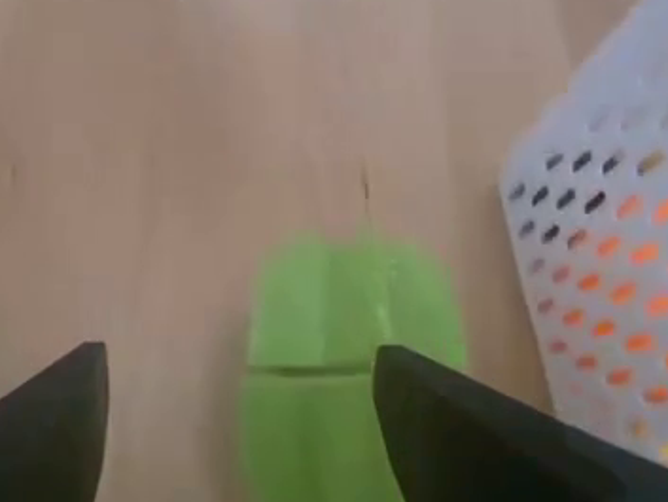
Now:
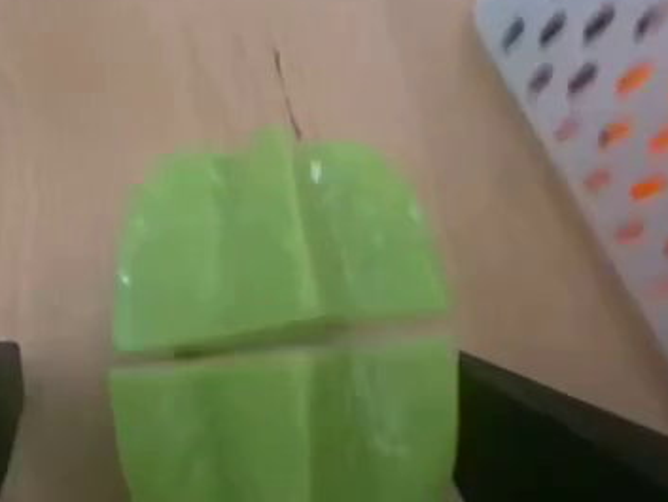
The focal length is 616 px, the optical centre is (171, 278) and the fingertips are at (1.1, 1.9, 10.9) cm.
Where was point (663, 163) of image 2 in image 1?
[583, 301]
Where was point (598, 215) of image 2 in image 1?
[542, 330]
